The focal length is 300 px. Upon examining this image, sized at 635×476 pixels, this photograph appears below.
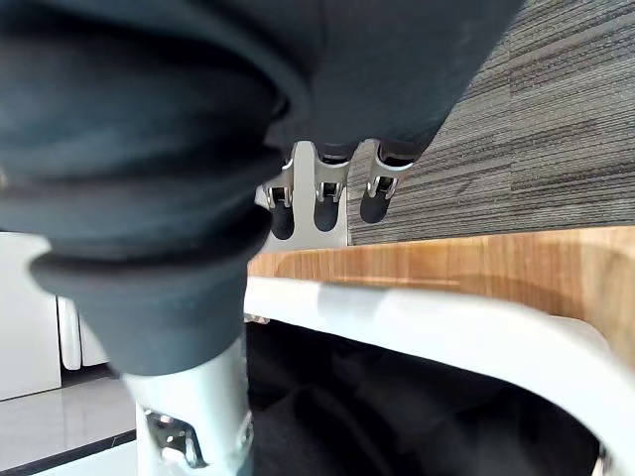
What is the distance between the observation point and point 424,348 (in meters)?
0.11

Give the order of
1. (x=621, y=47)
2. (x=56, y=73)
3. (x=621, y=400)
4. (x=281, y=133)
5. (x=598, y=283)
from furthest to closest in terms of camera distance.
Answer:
(x=621, y=47) > (x=598, y=283) > (x=621, y=400) > (x=281, y=133) > (x=56, y=73)

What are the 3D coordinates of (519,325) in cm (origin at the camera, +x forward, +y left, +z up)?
(10.0, -7.1, -2.5)

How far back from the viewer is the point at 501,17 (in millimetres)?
50

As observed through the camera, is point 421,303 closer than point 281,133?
No

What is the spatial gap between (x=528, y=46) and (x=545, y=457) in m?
0.66

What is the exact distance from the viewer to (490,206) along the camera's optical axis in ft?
1.84

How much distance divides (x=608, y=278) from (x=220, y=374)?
152 mm

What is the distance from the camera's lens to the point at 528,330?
0.10 meters

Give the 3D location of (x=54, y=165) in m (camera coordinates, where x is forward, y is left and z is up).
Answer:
(0.040, 0.034, 0.012)

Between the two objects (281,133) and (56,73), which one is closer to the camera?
(56,73)

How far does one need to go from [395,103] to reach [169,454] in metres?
0.09

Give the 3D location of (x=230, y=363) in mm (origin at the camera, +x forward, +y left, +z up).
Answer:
(72, 19, -27)

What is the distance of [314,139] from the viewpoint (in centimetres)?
7.7

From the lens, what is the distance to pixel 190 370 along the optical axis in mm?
65

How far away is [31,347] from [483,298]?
482 mm

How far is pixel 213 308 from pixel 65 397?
447 millimetres

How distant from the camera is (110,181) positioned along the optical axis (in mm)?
42

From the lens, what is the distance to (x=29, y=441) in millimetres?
290

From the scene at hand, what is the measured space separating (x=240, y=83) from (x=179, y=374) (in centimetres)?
5.8

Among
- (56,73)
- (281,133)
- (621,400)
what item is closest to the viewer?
(56,73)

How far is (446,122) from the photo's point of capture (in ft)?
2.03

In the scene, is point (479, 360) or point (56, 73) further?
point (479, 360)
